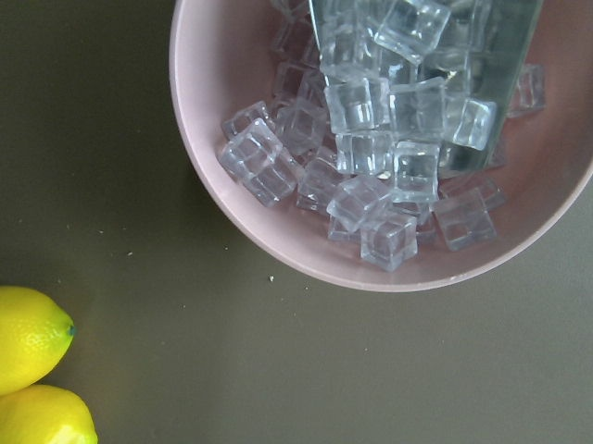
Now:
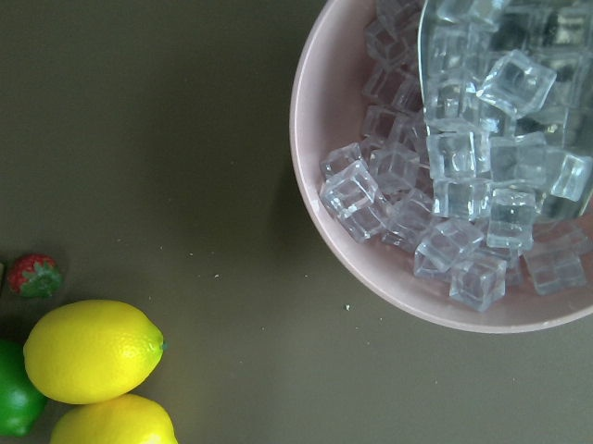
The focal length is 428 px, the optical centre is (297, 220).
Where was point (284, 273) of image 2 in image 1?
[203, 247]
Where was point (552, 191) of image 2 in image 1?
[454, 140]
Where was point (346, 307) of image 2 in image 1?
[270, 278]
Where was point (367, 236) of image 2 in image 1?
[276, 200]
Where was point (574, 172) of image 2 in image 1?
[479, 119]
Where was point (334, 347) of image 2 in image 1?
[260, 321]
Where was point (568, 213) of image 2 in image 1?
[476, 164]
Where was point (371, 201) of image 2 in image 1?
[271, 160]
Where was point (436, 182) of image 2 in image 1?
[341, 137]
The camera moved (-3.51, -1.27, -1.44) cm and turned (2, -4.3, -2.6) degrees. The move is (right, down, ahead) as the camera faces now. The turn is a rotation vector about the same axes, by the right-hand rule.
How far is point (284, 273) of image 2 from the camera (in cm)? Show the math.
Match in image 1: (203, 247)
Lens distortion: small
Without the rotation = (203, 247) rotated by (-2, 4.3, 2.6) degrees = (235, 258)
Disparity in x = 235 - 284 = -49 px
Pixels from centre = 235 - 297 = -62 px
Depth = (focal length · move right - pixels from centre · move ahead) / disparity = (428 · (-3.51) - (-62) · (-1.44)) / (-49) = (-1502.28 - 89.28) / (-49) = -1591.56 / (-49) = 32.5 cm
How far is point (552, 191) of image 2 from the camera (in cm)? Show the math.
Match in image 1: (454, 140)
Lens distortion: small
Without the rotation = (454, 140) rotated by (-2, 4.3, 2.6) degrees = (494, 161)
Disparity in x = 494 - 552 = -58 px
Pixels from centre = 494 - 297 = 197 px
Depth = (focal length · move right - pixels from centre · move ahead) / disparity = (428 · (-3.51) - 197 · (-1.44)) / (-58) = (-1502.28 - (-283.68)) / (-58) = -1218.6 / (-58) = 21.0 cm
